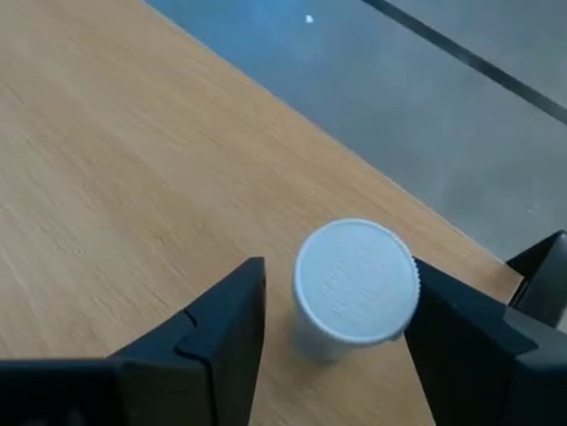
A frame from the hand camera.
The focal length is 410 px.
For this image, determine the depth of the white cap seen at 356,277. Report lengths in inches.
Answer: Maybe 3.3 inches.
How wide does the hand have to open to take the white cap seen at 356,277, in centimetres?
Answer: I'd say 2.5 centimetres.
